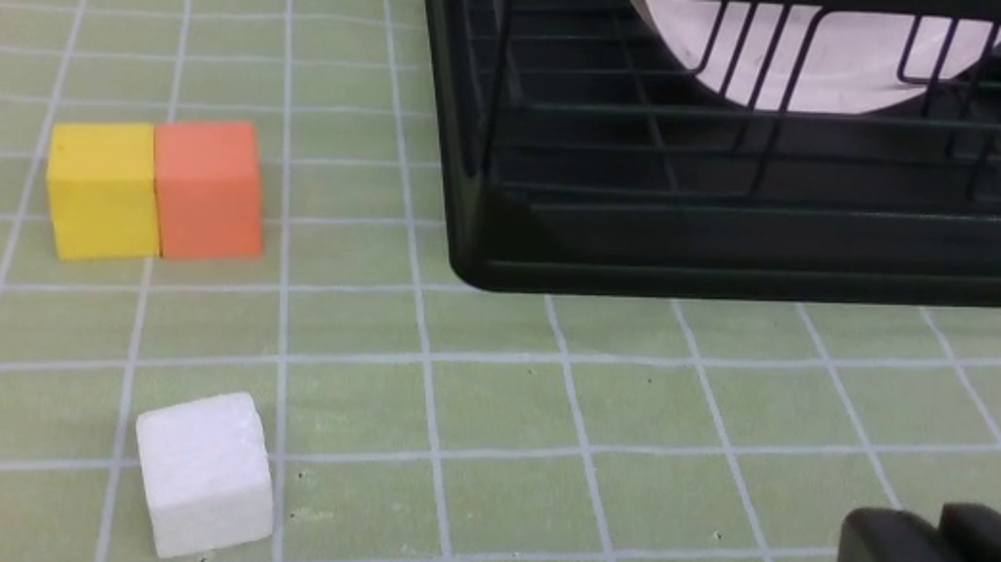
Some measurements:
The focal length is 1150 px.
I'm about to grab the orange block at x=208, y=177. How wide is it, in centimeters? Around 3.5 centimeters across.
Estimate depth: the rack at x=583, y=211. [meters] Roughly 0.415 meters.
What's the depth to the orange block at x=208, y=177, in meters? I'd say 0.411 meters.
